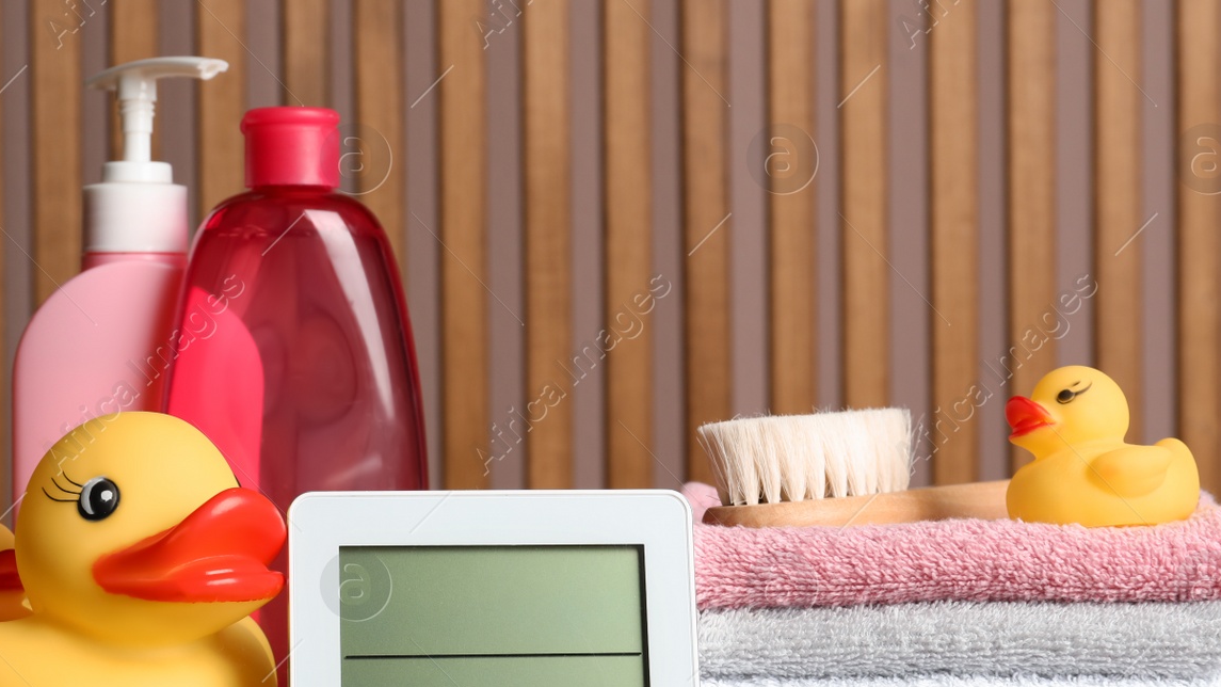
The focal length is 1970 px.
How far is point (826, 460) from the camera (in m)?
0.68
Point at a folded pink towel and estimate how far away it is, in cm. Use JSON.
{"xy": [976, 560], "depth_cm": 59.9}
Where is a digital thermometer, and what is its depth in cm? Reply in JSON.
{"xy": [492, 659], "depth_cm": 58.1}
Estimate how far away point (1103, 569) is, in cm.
59.9
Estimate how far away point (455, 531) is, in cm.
58.9
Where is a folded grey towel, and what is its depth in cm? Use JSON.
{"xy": [970, 640], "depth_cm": 59.7}
